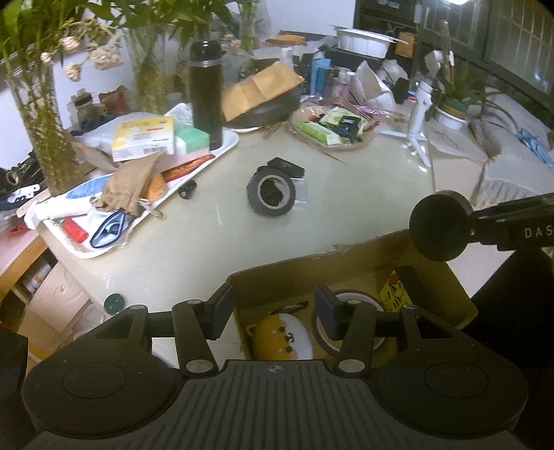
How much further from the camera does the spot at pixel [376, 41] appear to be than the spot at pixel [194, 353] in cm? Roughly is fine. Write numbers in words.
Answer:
sixty-six centimetres
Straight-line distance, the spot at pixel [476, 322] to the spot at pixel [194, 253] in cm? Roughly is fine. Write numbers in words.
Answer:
forty-one centimetres
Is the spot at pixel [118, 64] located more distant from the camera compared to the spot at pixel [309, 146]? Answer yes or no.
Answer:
no
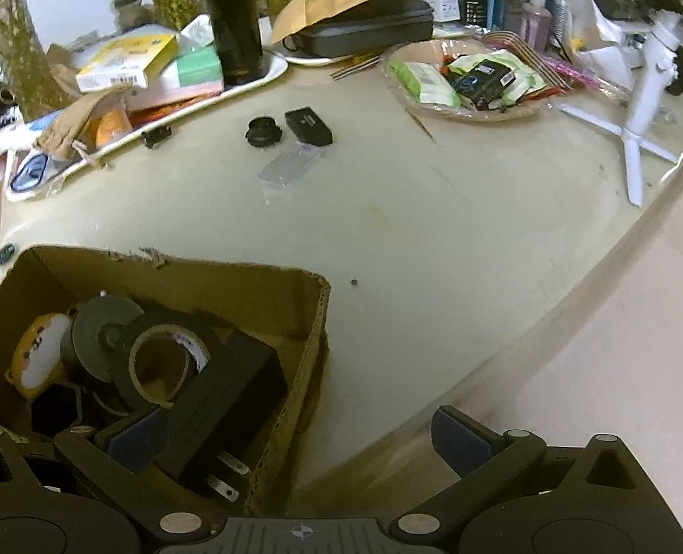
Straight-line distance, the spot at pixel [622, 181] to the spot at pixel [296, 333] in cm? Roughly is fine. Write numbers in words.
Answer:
forty-two centimetres
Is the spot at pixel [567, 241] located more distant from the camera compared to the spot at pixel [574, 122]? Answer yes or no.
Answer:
no
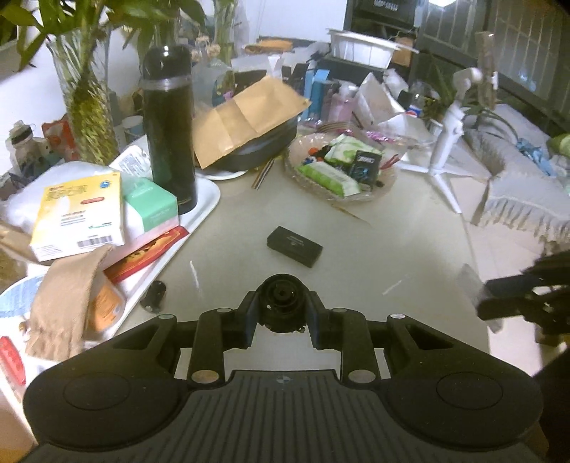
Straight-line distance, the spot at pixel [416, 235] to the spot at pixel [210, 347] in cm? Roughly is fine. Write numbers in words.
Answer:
forty-one centimetres
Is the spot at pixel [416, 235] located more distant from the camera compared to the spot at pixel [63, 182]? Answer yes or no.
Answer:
yes
